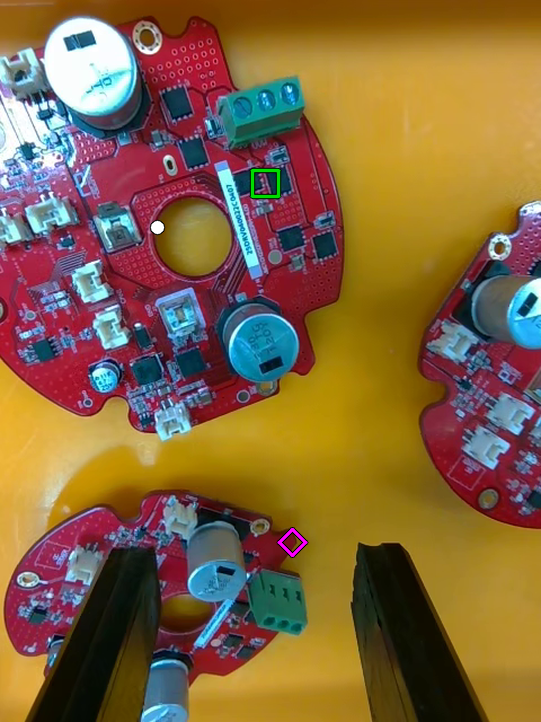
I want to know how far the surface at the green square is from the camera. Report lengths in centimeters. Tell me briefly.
10 cm or so.
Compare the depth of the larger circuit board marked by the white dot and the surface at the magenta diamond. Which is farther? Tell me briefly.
That would be the surface at the magenta diamond.
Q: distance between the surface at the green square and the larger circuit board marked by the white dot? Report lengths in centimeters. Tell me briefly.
About 3 cm, straight-line.
